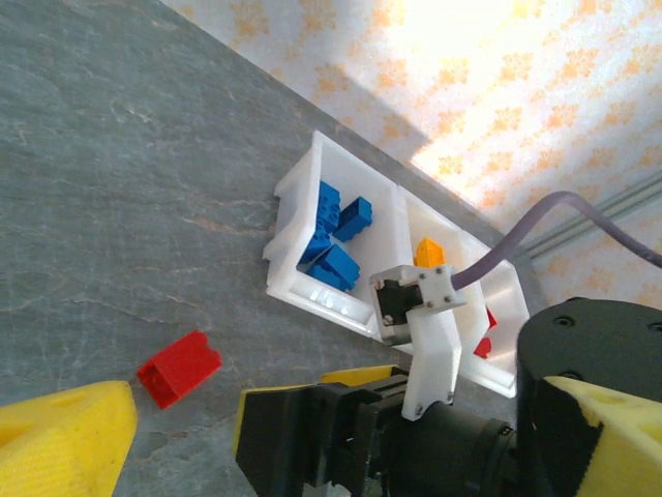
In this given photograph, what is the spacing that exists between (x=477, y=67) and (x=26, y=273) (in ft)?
2.053

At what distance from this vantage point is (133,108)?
15.38 inches

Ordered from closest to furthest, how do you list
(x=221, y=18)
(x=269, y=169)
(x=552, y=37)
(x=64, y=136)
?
(x=64, y=136) < (x=269, y=169) < (x=221, y=18) < (x=552, y=37)

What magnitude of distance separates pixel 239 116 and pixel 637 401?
19.07 inches

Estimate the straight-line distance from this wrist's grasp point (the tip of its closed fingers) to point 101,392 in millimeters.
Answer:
50

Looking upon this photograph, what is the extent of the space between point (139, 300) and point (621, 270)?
0.870 meters

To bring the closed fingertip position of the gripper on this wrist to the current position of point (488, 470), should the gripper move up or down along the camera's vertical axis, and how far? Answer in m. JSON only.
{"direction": "down", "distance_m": 0.057}

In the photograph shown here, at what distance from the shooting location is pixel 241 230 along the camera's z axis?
1.310ft

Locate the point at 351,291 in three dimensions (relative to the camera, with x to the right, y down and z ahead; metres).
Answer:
(0.027, 0.045, 0.441)

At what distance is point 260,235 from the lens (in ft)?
1.350

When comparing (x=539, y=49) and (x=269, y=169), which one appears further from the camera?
(x=539, y=49)

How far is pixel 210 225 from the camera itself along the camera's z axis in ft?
1.242

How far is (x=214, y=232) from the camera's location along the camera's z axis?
378 millimetres

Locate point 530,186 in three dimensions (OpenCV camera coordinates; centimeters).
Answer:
(41.0, -12.6, 81.2)

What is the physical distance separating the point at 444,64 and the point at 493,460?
584 millimetres

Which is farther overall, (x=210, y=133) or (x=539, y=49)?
(x=539, y=49)

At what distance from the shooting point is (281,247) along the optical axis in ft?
1.220

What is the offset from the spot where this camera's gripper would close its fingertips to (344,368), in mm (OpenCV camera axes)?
(17, 80, 301)

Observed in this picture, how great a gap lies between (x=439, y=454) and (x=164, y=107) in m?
0.400

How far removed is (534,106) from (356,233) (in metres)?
0.426

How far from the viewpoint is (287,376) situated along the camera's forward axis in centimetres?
34.8

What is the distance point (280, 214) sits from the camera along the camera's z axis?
0.431 meters

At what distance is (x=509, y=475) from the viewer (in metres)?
0.166

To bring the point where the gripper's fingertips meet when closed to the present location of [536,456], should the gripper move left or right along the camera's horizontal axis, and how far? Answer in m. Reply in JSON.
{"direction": "right", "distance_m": 0.068}

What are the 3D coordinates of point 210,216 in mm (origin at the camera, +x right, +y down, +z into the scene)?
(-109, -31, 383)

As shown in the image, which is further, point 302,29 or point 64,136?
point 302,29

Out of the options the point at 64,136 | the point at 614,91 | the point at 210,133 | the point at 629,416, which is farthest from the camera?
the point at 614,91
